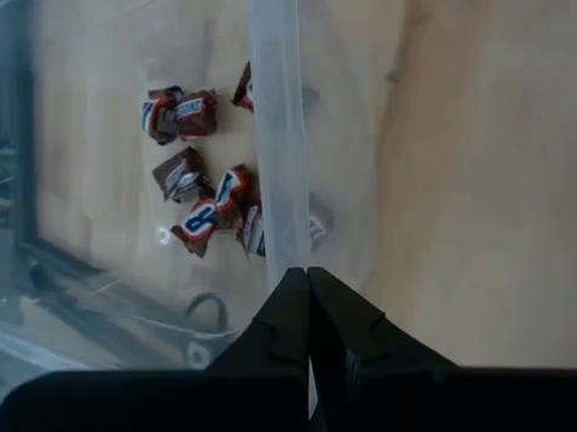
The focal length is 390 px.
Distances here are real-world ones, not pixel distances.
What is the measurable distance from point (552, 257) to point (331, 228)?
4.76 inches

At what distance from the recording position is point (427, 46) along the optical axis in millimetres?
215

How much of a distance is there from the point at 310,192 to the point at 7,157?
362 millimetres

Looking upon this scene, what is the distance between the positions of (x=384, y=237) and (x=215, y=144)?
0.143m

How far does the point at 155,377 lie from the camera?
0.112 feet

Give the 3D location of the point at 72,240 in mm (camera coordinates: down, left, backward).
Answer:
(27, 240, -417)

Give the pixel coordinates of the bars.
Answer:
(183, 175)

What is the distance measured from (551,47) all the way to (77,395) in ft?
0.762

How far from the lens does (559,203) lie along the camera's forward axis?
199 millimetres

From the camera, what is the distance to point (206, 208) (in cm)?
29.5

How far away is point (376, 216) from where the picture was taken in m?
0.245

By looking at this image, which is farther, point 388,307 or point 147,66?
point 147,66

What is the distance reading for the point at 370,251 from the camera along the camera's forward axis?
251 mm

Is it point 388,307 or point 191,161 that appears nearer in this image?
point 388,307

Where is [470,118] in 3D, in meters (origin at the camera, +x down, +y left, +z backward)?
(-0.052, -0.096, -0.211)

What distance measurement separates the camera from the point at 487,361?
0.751 feet

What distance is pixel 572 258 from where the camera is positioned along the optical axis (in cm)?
20.1

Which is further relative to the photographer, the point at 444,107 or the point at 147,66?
the point at 147,66
